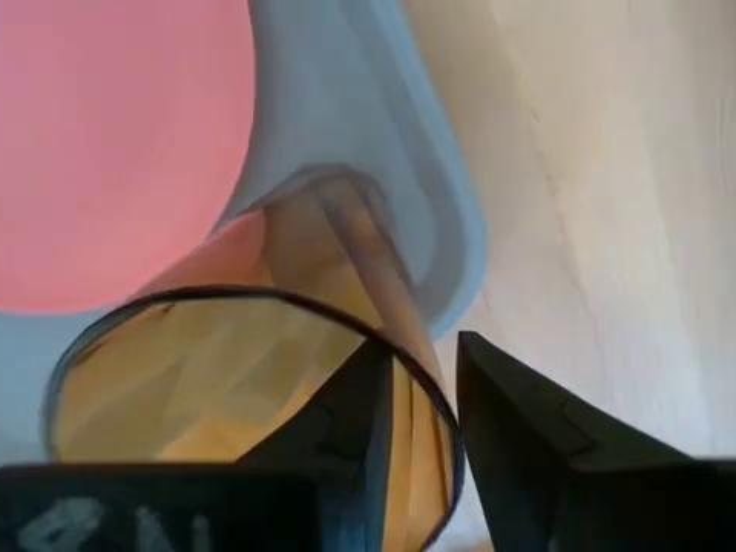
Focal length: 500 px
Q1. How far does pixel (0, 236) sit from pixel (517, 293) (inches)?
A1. Approximately 10.5 in.

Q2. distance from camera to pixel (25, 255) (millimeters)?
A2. That's 245 mm.

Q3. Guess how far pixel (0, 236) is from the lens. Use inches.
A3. Close to 9.6 in.

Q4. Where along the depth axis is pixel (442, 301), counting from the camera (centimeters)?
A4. That's 26.5 cm.

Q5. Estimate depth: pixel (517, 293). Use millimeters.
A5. Roughly 263 mm.

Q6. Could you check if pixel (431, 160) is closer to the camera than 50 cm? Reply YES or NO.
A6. YES

